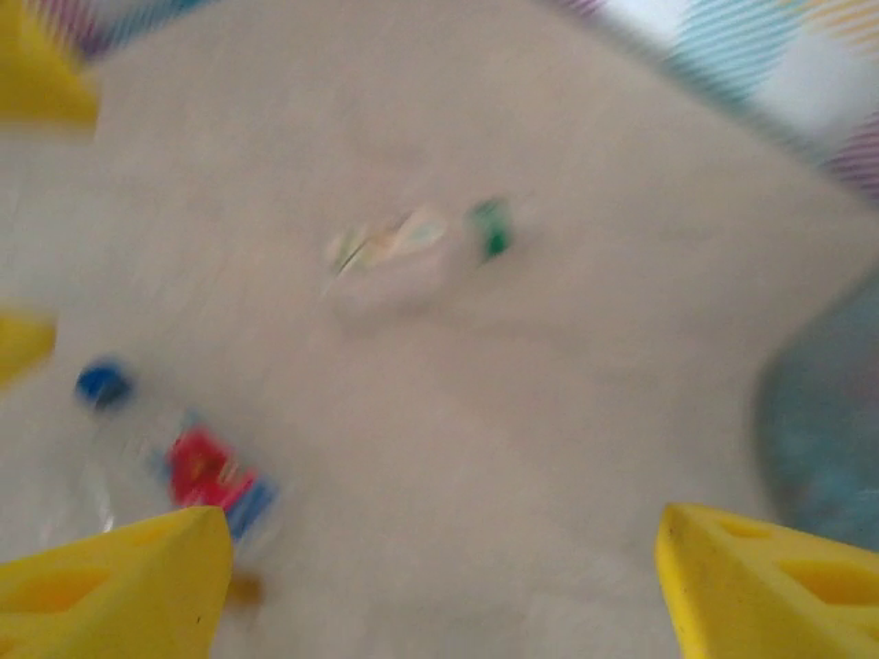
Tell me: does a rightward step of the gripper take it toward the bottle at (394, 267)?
no
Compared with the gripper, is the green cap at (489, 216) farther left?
no
